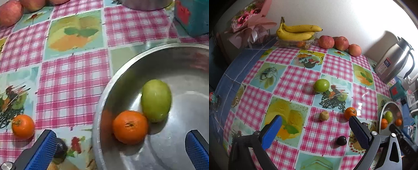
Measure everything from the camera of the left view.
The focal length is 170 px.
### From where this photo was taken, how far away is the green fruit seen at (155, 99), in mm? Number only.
179

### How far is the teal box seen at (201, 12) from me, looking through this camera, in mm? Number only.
205

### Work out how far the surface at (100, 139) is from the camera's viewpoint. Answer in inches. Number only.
6.9

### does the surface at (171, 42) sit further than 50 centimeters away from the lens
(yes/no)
No

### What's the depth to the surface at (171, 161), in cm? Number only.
17.3

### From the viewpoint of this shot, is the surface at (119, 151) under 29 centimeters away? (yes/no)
Yes

